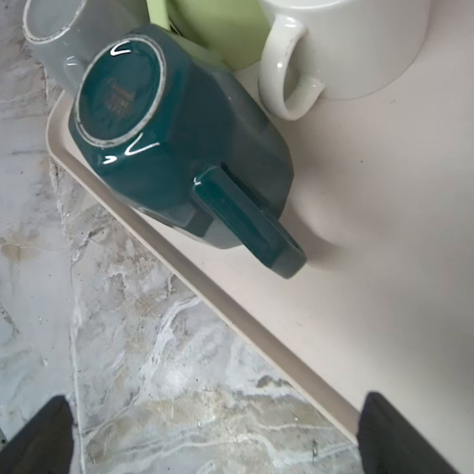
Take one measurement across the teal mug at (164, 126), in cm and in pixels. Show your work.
Physical size ≈ 12.1 cm
Edges: (81, 85), (289, 188)
Apparent size = √((289 - 81)² + (188 - 85)²) = 232 px
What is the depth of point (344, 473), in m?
0.181
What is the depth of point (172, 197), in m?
0.156
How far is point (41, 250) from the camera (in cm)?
31.4
